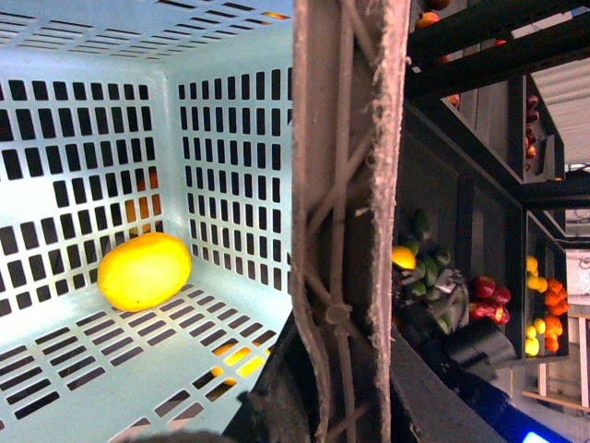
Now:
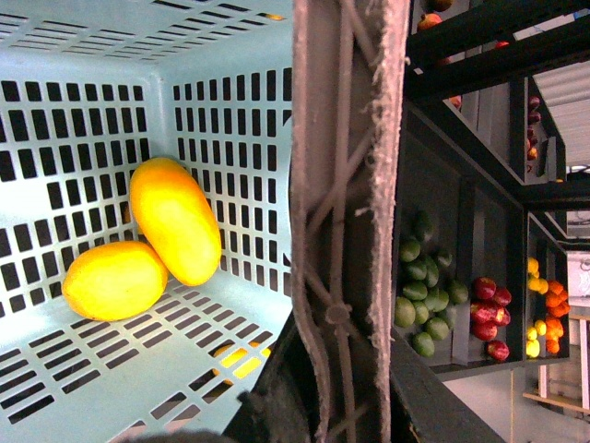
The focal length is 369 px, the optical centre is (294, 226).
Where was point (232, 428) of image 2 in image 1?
on the gripper
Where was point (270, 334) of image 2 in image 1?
[273, 333]
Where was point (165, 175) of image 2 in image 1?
moved
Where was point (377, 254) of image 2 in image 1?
moved
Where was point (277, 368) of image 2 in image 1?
on the gripper
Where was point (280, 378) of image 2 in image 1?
on the gripper
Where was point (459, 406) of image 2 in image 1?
on the gripper
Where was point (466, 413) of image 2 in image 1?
on the gripper
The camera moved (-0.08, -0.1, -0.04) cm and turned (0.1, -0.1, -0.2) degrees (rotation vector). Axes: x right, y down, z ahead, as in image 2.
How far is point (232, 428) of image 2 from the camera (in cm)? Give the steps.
Match in image 1: it moves with the camera, so can't triangulate
Depth by eye ≈ 6.0 cm
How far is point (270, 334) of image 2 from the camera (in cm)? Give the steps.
Match in image 1: (273, 333)
Lens distortion: small
Without the rotation = (273, 333) rotated by (-0.1, 0.1, 0.2) degrees = (273, 334)
Parallax in x = 273 - 270 = 3 px, too small to triangulate
Depth by eye ≈ 29.0 cm
